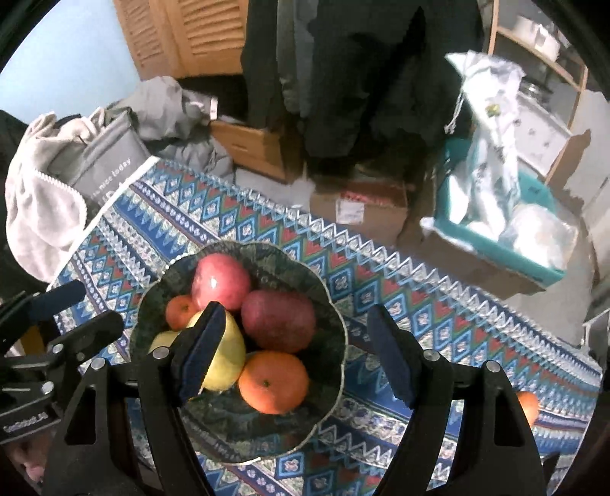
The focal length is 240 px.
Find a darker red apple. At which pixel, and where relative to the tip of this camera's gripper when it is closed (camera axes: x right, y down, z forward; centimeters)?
(278, 321), offset (-1.5, 2.8, 7.0)

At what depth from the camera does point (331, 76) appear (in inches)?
12.28

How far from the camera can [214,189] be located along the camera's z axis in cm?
34.7

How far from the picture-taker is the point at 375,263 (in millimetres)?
265

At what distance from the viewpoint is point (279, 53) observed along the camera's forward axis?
0.346 meters

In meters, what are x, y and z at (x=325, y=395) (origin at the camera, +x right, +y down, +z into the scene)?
(0.027, 0.132, 0.178)

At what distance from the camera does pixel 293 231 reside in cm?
30.3

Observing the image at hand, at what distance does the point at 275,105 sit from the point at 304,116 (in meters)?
0.080

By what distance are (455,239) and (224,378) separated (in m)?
0.393

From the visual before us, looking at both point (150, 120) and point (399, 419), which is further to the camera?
point (150, 120)

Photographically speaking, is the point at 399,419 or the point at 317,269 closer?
the point at 399,419

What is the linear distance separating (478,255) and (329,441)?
1.231ft

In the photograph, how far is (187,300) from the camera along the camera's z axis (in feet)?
0.811

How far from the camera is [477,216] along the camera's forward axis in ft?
1.177

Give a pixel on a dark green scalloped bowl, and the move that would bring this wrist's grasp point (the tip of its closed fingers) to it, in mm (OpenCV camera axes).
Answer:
(236, 424), offset (-66, 161, 73)

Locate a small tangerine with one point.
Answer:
[181, 311]

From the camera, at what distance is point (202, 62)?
1.724 ft

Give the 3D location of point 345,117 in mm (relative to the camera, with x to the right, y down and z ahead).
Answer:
(94, -240, 384)

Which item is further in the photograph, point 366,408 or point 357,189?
point 357,189

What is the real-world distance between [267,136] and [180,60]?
0.439m

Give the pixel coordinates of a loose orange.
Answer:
[528, 406]
